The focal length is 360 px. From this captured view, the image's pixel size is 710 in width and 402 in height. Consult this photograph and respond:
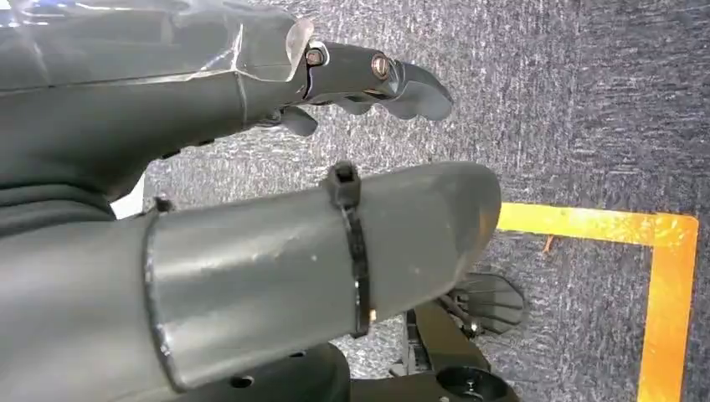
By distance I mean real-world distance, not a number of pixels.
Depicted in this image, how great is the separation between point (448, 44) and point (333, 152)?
298 millimetres

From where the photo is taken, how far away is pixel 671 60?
1.574 ft

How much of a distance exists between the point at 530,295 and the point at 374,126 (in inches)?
15.94

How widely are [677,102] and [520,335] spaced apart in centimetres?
40.0

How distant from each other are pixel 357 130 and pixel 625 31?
44.9 centimetres

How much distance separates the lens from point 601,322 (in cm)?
52.2

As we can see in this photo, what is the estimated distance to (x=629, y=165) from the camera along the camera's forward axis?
0.503 m

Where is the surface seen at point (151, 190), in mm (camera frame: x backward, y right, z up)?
(-1055, -622, 37)

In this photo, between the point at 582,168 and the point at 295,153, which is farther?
the point at 295,153

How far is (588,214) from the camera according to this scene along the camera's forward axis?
52.8 centimetres

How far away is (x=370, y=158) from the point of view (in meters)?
0.707

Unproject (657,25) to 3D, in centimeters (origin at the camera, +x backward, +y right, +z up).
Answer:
(-48.6, 40.6, 24.3)

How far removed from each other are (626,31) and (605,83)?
0.074 m

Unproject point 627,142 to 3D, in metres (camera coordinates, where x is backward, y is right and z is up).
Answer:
(-0.504, 0.378, 0.086)

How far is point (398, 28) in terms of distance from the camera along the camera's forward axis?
674mm

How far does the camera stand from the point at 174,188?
3.295ft

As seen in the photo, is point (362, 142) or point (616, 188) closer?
point (616, 188)

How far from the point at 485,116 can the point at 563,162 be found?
0.464ft

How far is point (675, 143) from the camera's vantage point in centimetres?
47.9

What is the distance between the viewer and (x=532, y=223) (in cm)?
56.4

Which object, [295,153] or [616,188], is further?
[295,153]
